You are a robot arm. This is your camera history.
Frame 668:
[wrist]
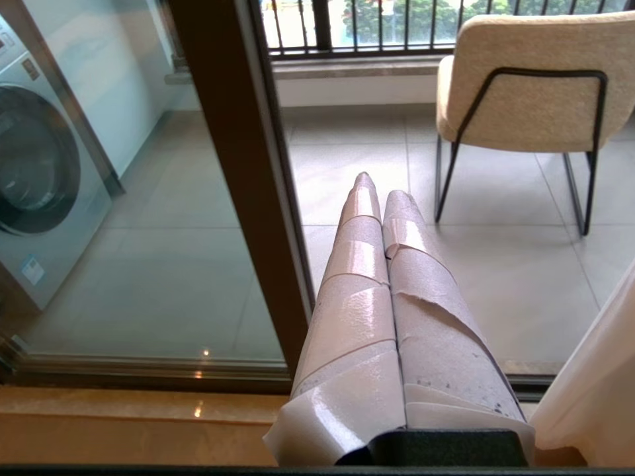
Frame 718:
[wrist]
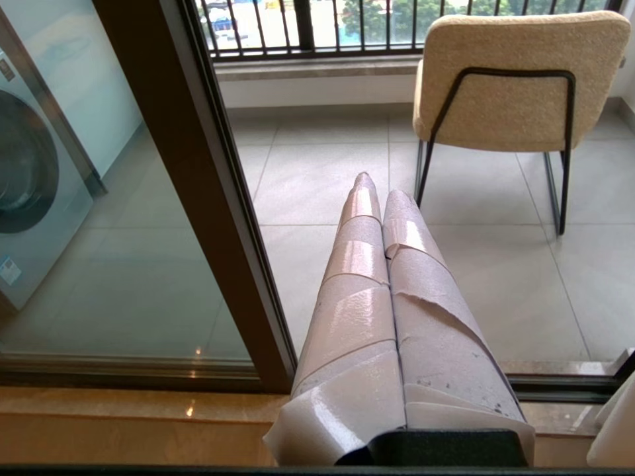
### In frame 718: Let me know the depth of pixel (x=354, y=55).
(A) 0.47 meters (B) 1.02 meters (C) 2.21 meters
(C)

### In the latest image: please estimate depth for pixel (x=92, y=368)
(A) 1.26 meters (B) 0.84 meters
(A)

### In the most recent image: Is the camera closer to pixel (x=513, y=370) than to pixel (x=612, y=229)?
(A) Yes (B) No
(A)

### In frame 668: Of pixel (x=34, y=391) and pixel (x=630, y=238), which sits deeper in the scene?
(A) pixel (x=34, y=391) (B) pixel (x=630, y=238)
(B)

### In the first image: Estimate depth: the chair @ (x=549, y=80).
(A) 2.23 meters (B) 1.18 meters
(B)

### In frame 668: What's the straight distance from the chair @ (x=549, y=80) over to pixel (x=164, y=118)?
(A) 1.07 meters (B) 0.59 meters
(A)

